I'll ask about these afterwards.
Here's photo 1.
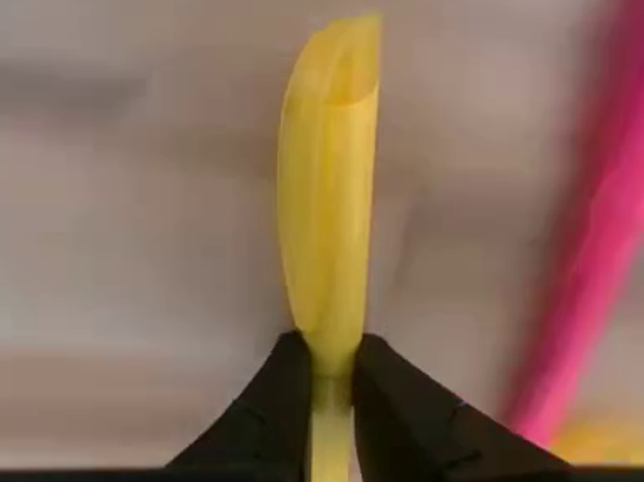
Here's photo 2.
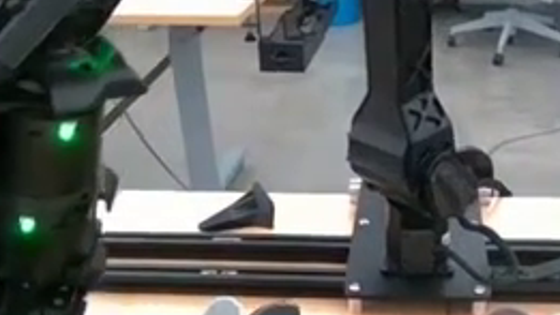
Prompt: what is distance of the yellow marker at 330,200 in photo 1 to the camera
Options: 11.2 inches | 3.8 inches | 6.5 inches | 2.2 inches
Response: 3.8 inches

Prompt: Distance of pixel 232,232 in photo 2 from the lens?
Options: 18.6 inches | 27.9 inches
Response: 27.9 inches

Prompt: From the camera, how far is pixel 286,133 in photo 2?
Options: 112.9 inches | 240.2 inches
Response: 112.9 inches

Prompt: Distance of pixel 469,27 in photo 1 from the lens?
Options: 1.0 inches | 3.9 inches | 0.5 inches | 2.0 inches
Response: 3.9 inches

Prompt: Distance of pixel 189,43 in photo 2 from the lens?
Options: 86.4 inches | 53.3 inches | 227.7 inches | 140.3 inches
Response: 86.4 inches

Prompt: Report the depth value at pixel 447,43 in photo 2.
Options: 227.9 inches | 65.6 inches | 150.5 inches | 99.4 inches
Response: 150.5 inches

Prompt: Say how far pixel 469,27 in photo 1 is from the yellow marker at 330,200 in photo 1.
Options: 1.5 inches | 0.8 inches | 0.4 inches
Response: 1.5 inches

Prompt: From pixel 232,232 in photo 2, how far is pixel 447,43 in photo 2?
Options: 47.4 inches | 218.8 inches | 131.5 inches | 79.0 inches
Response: 131.5 inches

